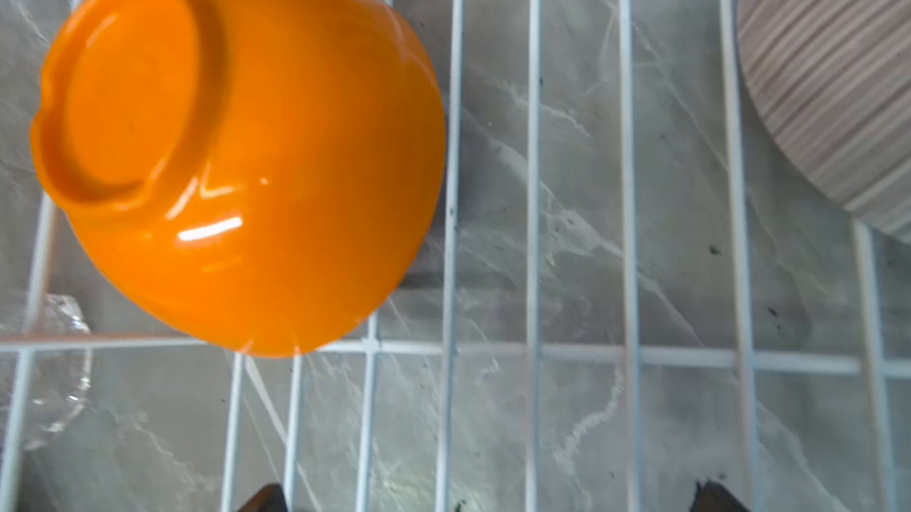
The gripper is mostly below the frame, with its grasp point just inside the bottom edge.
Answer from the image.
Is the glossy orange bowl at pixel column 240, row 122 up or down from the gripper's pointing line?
up
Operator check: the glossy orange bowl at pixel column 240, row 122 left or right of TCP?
left
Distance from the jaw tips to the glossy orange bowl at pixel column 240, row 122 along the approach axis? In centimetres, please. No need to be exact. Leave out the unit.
4
